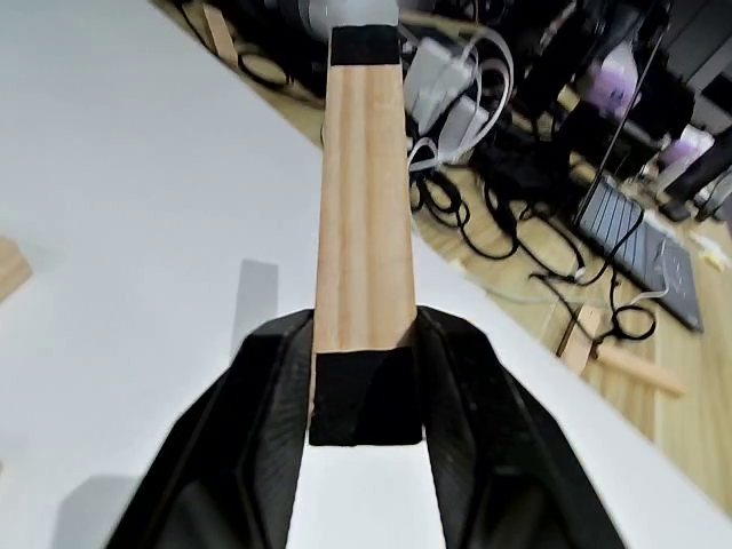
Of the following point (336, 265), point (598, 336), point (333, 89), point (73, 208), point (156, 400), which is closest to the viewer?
point (336, 265)

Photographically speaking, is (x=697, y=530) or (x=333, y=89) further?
(x=697, y=530)

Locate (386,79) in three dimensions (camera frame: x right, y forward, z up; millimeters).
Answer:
(8, 134, 83)

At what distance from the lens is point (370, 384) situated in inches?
3.56

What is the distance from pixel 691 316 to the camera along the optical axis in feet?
1.75

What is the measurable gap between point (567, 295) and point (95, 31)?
0.60 meters

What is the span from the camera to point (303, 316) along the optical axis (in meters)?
0.09

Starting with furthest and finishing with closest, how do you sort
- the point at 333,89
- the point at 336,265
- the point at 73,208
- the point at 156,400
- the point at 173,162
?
1. the point at 173,162
2. the point at 73,208
3. the point at 156,400
4. the point at 333,89
5. the point at 336,265

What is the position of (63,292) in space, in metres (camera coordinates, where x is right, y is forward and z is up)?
(-0.166, 0.191, 0.001)

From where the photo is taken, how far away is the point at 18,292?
0.594 ft

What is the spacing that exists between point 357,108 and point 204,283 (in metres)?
0.16

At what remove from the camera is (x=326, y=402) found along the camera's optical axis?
89 mm

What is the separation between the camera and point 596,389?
34.2 centimetres

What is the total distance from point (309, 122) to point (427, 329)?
0.42m

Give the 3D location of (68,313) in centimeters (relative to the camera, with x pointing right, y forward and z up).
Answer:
(-15.9, 18.6, -1.0)

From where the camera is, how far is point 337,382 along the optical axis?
3.58 inches

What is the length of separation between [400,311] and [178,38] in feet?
1.63

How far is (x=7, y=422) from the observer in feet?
0.49

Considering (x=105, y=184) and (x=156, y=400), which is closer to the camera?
(x=156, y=400)

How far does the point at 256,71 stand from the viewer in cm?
44.9

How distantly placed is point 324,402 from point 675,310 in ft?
2.11

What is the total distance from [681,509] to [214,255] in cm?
41.9

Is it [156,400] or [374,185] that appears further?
[156,400]
